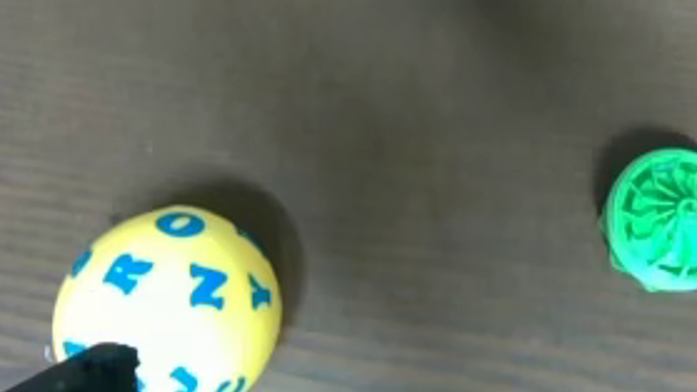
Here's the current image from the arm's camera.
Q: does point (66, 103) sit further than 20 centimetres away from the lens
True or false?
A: True
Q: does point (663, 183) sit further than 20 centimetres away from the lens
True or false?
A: True
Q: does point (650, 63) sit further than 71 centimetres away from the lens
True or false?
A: False
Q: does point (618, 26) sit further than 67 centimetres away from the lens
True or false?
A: False
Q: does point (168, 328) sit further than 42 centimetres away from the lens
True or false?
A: False
